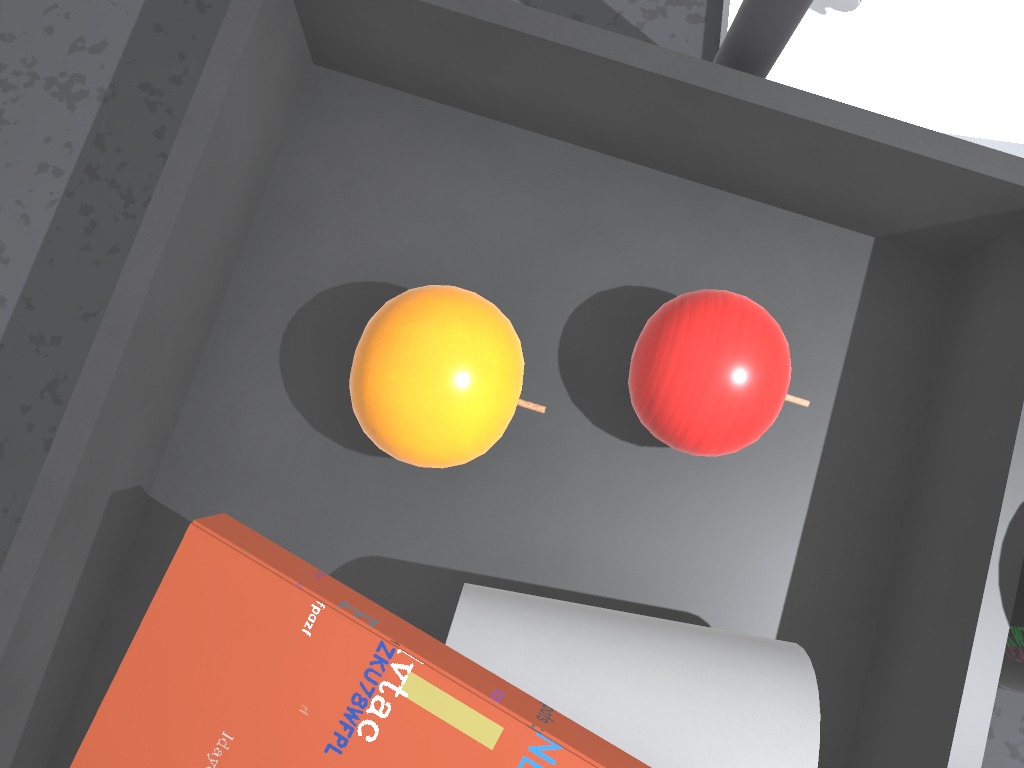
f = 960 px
<question>Nearer to camera: the spot at pixel (x=524, y=101), or the spot at pixel (x=698, y=377)?</question>
<answer>spot at pixel (x=698, y=377)</answer>
<question>From this vantage point, how far off is the spot at pixel (x=856, y=125)? (in inches) Digits only.</question>
<answer>12.9</answer>
<question>For this image, determine the depth of the spot at pixel (x=538, y=209). (in inches) Digits only.</question>
<answer>15.5</answer>
